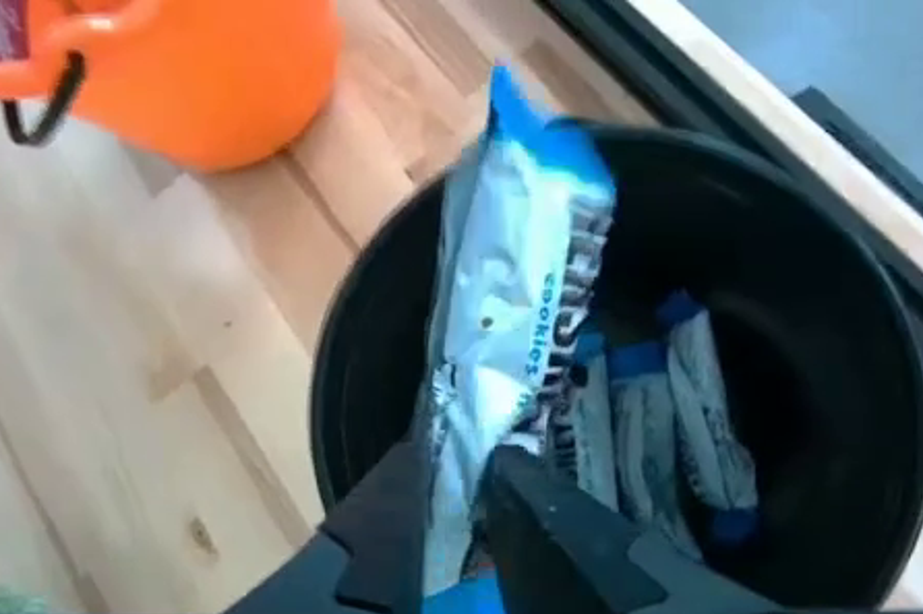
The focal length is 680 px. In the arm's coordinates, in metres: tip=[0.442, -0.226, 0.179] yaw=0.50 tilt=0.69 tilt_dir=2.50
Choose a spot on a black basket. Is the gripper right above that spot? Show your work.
Black basket: pixel (847, 313)
Going straight down, the gripper lands at: (473, 481)
Error right in the image ≈ 0.077 m
Error up in the image ≈ 0.046 m
Image right, in the arm's axes = (cos(yaw), sin(yaw)) = (cos(0.50), sin(0.50)) = (0.878, 0.479)
Image up, in the arm's axes = (-sin(yaw), cos(yaw)) = (-0.479, 0.878)
Move = error right × image right + error up × image up = 0.077 × (0.878, 0.479) + 0.046 × (-0.479, 0.878) = (0.046, 0.077) m
Target = tip + move = (0.442, -0.226) + (0.046, 0.077) = (0.488, -0.149) m
Length of the move = √(0.046² + 0.077²) = 0.090 m
Lined up (within 0.02 m)? 0.090 ≥ 0.02, so no
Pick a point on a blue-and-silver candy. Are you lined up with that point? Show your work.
Blue-and-silver candy: pixel (516, 352)
Going straight down, the gripper lands at: (473, 481)
Error right in the image ≈ 0.008 m
Error up in the image ≈ 0.019 m
Image right, in the arm's axes = (cos(yaw), sin(yaw)) = (cos(0.50), sin(0.50)) = (0.878, 0.479)
Image up, in the arm's axes = (-sin(yaw), cos(yaw)) = (-0.479, 0.878)
Move = error right × image right + error up × image up = 0.008 × (0.878, 0.479) + 0.019 × (-0.479, 0.878) = (-0.002, 0.021) m
Target = tip + move = (0.442, -0.226) + (-0.002, 0.021) = (0.440, -0.205) m
Length of the move = √((-0.002)² + 0.021²) = 0.021 m
Lined up (within 0.02 m)? 0.021 ≥ 0.02, so no
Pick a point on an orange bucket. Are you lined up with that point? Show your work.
Orange bucket: pixel (166, 73)
Going straight down, the gripper lands at: (473, 481)
Error right in the image ≈ -0.122 m
Error up in the image ≈ 0.151 m
Image right, in the arm's axes = (cos(yaw), sin(yaw)) = (cos(0.50), sin(0.50)) = (0.878, 0.479)
Image up, in the arm's axes = (-sin(yaw), cos(yaw)) = (-0.479, 0.878)
Move = error right × image right + error up × image up = -0.122 × (0.878, 0.479) + 0.151 × (-0.479, 0.878) = (-0.179, 0.074) m
Target = tip + move = (0.442, -0.226) + (-0.179, 0.074) = (0.263, -0.152) m
Length of the move = √((-0.179)² + 0.074²) = 0.194 m
Lined up (within 0.02 m)? 0.194 ≥ 0.02, so no
